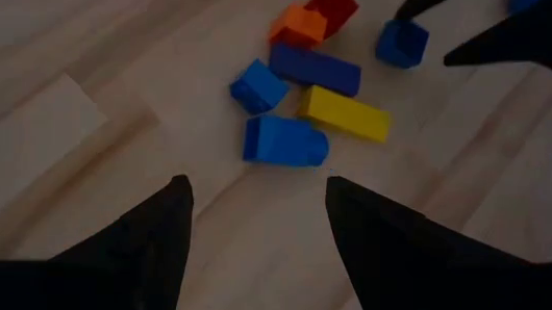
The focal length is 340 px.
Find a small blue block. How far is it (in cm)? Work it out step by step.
Pixel: (258, 89)
Opposite edges: (242, 73), (275, 106)
Size in pixels = √((275 - 242)² + (106 - 73)²) = 47 px
Physical size ≈ 3.3 cm
Depth = focal length × physical size / size in pixels = 340 × 3.3 / 47 = 23.9 cm
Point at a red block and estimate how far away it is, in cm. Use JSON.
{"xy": [332, 2], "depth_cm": 26.8}
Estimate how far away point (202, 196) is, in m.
0.250
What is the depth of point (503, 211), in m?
0.332
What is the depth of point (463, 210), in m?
0.318
